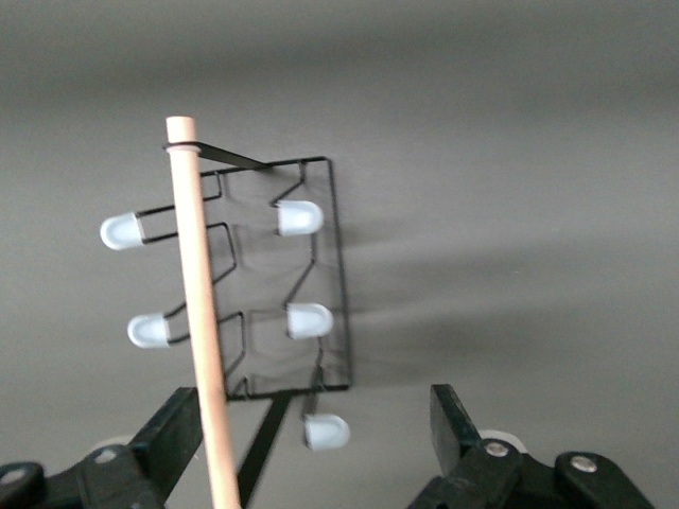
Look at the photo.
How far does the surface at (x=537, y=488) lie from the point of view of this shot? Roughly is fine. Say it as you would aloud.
ten centimetres
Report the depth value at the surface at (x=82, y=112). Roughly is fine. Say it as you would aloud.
thirty-nine centimetres
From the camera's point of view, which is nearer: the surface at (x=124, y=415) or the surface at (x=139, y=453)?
the surface at (x=139, y=453)
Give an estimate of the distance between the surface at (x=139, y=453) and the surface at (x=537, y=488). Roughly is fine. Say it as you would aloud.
eleven centimetres
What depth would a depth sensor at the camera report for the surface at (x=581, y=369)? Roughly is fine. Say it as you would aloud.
forty centimetres
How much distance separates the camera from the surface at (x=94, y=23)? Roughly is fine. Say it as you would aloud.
thirty-eight centimetres
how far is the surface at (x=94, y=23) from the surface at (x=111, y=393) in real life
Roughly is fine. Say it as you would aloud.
thirty-six centimetres
